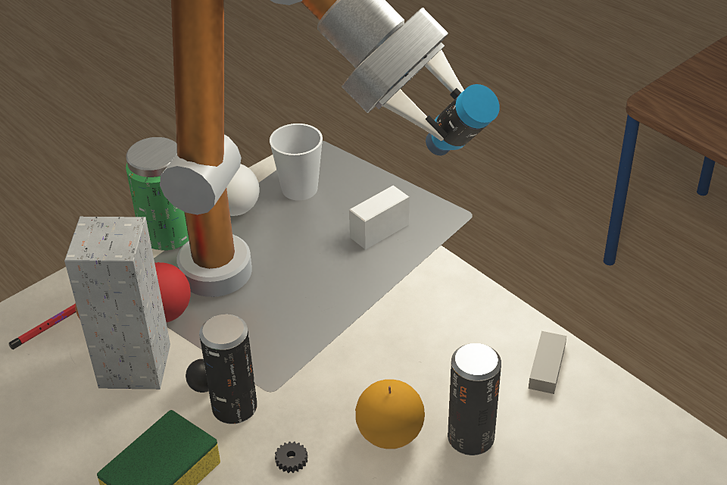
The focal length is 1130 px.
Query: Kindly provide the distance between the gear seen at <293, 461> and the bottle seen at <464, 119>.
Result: About 0.42 metres.
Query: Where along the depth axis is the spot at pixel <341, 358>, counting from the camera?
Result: Close to 1.38 metres.
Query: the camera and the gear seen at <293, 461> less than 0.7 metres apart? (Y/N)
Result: N
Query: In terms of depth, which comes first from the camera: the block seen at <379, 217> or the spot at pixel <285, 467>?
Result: I'd say the spot at pixel <285, 467>.
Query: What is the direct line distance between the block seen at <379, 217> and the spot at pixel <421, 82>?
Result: Estimated: 1.86 metres.
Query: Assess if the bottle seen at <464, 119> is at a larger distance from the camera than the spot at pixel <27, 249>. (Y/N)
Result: N
